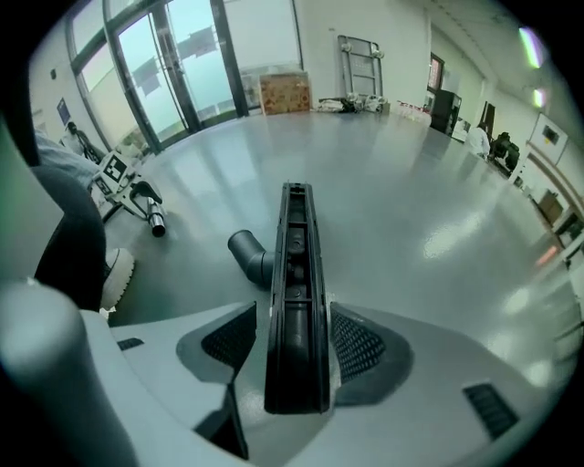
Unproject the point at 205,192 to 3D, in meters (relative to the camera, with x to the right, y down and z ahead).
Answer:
(-0.234, -0.118, 0.334)

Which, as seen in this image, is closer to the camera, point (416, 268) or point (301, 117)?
point (416, 268)

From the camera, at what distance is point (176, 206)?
323 millimetres

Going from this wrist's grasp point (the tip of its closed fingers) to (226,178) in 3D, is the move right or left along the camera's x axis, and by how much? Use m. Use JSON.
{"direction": "left", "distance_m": 0.182}

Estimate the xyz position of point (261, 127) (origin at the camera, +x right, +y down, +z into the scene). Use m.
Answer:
(-0.218, -0.799, 0.844)

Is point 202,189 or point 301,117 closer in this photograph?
point 202,189

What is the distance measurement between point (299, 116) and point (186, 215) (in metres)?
1.35

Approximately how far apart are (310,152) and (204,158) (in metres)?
0.52

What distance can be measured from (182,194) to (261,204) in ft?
1.01

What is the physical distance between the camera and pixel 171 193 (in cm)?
38.6

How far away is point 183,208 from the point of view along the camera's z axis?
1.010 feet

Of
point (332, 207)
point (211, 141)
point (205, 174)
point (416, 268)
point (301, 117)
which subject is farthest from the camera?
point (301, 117)

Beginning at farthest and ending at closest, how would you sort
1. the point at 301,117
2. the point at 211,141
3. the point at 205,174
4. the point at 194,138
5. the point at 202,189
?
1. the point at 194,138
2. the point at 301,117
3. the point at 211,141
4. the point at 205,174
5. the point at 202,189

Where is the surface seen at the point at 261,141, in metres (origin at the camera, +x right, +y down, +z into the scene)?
(-0.139, -0.439, 0.561)

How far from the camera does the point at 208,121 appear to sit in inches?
61.37

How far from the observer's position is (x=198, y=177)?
41.7 centimetres

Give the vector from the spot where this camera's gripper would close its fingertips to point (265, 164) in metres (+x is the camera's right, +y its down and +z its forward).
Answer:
(-0.069, -0.267, 0.275)

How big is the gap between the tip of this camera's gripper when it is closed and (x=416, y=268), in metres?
0.20

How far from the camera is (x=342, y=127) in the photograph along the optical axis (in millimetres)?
638

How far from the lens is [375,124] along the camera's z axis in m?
0.72

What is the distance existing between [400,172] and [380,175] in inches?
2.94

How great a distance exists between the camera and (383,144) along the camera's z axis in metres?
0.44

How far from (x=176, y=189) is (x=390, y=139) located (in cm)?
94.1

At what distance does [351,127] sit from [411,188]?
0.65 m

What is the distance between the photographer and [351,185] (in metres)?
0.27

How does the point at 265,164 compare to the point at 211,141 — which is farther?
the point at 211,141
